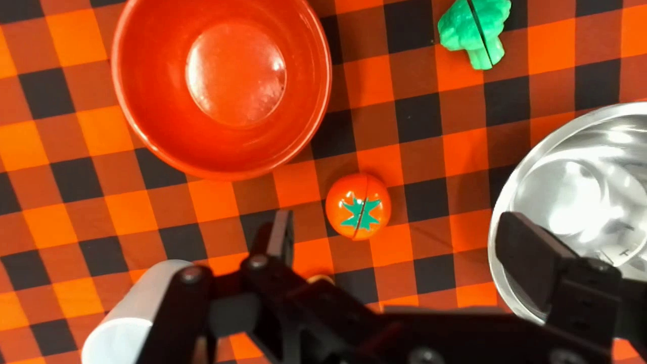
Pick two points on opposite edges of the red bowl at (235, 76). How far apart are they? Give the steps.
Real size ~ 16.4 cm
Opposite edges: (116, 89), (329, 89)
Apparent size = 329 - 116 = 213 px
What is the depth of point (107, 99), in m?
0.331
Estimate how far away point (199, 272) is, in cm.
10.8
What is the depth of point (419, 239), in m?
0.369
